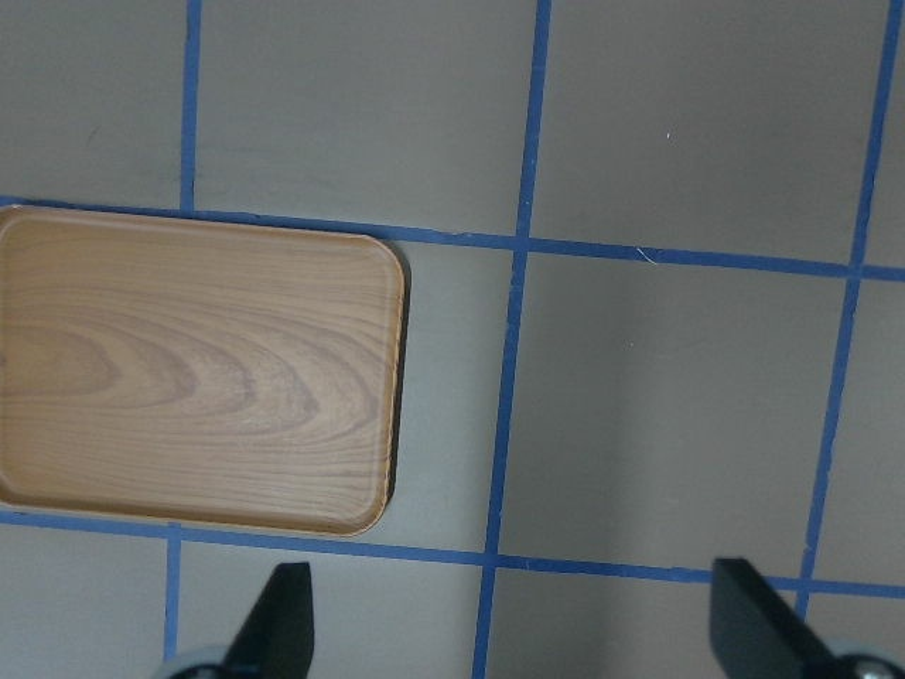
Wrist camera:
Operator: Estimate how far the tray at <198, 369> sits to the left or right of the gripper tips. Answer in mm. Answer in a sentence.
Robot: The arm's lateral step to align the jaws with the tray at <198, 369> is 206 millimeters to the left.
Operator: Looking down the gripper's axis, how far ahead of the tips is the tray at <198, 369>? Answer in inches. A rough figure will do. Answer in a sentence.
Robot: Ignoring sideways offset, the tray at <198, 369> is ahead of the fingertips along the gripper's axis by 13 inches.
